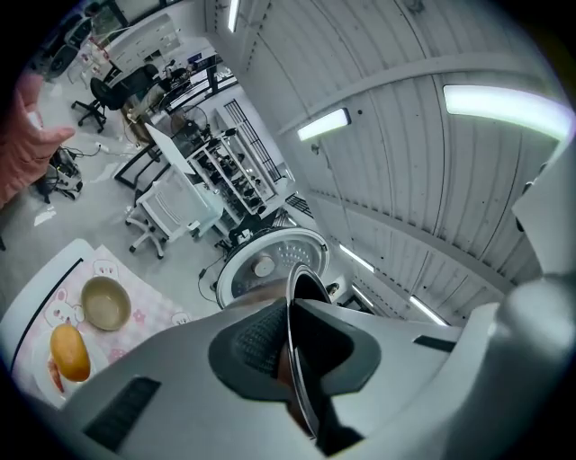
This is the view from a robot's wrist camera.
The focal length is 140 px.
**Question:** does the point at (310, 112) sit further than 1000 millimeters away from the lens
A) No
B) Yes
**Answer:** B) Yes

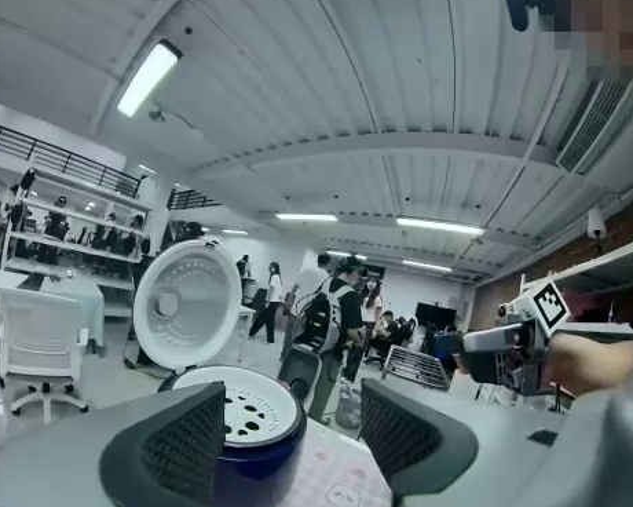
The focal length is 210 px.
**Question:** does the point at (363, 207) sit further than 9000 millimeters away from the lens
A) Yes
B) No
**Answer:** B) No

